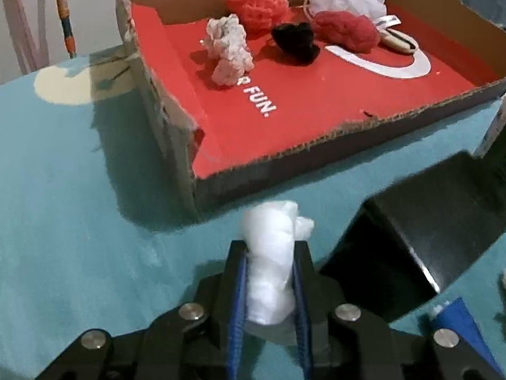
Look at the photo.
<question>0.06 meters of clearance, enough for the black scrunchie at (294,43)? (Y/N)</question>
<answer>Y</answer>
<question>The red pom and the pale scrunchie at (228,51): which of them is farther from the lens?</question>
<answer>The red pom is further.</answer>
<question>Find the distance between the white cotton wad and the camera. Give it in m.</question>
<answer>Somewhere near 0.106 meters.</answer>
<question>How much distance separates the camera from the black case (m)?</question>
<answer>Depth: 0.094 meters.</answer>
